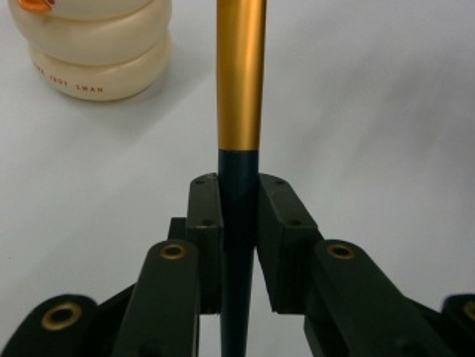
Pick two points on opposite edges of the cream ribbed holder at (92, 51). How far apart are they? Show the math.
True span ~ 9.4 cm
Edges: (30, 50), (169, 50)
Apparent span = 169 - 30 = 139 px
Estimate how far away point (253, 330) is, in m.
0.173
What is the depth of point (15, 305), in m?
0.166
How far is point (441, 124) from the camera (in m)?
0.265
